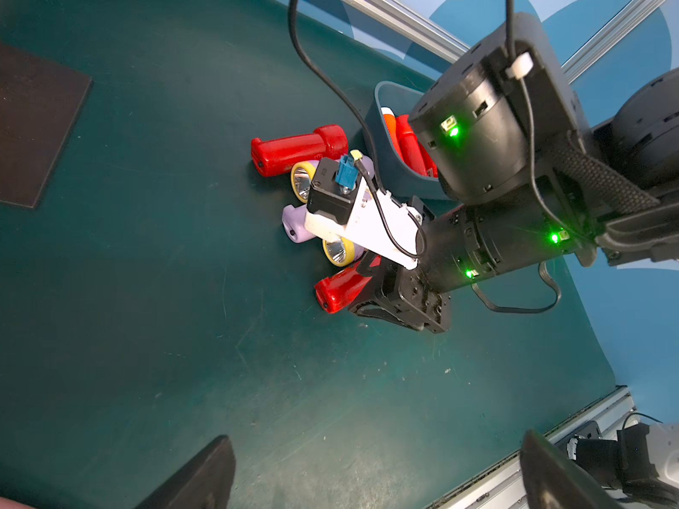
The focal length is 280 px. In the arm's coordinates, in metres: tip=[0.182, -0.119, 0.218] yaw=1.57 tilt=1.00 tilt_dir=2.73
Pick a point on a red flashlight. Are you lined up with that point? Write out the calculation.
Red flashlight: pixel (340, 290)
Going straight down, the gripper lands at: (257, 411)
Error right in the image ~ 0.061 m
Error up in the image ~ 0.107 m
Image right, in the arm's axes = (cos(yaw), sin(yaw)) = (cos(1.57), sin(1.57)) = (0.001, 1.000)
Image up, in the arm's axes = (-sin(yaw), cos(yaw)) = (-1.000, 0.001)
Move = error right * image right + error up * image up = 0.061 * (0.001, 1.000) + 0.107 * (-1.000, 0.001) = (-0.107, 0.061) m
Target = tip + move = (0.182, -0.119) + (-0.107, 0.061) = (0.075, -0.058) m
Length of the move = sqrt((-0.107)**2 + 0.061**2) = 0.123 m
Lined up (within 0.02 m)? 0.123 >= 0.02, so no
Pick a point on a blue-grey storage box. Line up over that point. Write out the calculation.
Blue-grey storage box: pixel (382, 131)
Going straight down, the gripper lands at: (257, 411)
Error right in the image ~ 0.107 m
Error up in the image ~ 0.333 m
Image right, in the arm's axes = (cos(yaw), sin(yaw)) = (cos(1.57), sin(1.57)) = (0.001, 1.000)
Image up, in the arm's axes = (-sin(yaw), cos(yaw)) = (-1.000, 0.001)
Move = error right * image right + error up * image up = 0.107 * (0.001, 1.000) + 0.333 * (-1.000, 0.001) = (-0.333, 0.107) m
Target = tip + move = (0.182, -0.119) + (-0.333, 0.107) = (-0.151, -0.012) m
Length of the move = sqrt((-0.333)**2 + 0.107**2) = 0.350 m
Lined up to begin with (within 0.02 m)? 0.350 >= 0.02, so no
